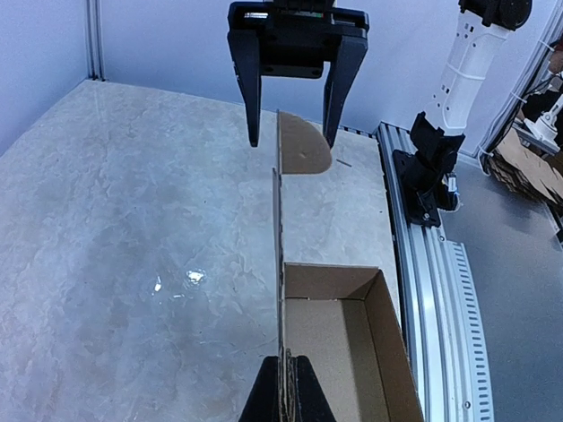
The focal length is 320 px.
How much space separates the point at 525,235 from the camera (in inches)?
22.15

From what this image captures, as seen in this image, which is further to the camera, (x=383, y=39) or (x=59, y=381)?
(x=383, y=39)

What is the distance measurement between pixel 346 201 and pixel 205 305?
282mm

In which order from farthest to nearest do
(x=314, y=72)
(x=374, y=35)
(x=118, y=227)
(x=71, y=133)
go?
(x=374, y=35), (x=71, y=133), (x=118, y=227), (x=314, y=72)

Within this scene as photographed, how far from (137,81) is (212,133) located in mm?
337

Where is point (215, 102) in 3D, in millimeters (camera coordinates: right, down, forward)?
(-138, -228, 631)

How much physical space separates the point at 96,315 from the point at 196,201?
0.213 metres

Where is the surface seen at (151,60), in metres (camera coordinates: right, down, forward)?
(-0.312, -0.361, 0.657)

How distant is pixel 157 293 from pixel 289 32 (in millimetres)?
302

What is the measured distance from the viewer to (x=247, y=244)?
16.31 inches

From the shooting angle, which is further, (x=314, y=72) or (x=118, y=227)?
(x=118, y=227)

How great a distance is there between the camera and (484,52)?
33.7 centimetres

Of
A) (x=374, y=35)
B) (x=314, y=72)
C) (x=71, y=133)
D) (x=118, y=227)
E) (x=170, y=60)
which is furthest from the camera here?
(x=170, y=60)

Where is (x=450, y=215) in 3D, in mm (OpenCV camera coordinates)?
(320, 8, 542)

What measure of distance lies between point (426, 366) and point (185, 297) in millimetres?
310

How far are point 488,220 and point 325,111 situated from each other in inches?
21.03

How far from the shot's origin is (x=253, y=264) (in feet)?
1.294

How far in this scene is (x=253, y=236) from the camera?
1.389 ft

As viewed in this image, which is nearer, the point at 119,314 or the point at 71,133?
the point at 119,314

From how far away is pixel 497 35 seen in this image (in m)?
0.309

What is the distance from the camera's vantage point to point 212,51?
2.088 feet

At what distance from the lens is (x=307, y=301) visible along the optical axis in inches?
12.27

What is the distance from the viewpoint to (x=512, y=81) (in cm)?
56.4
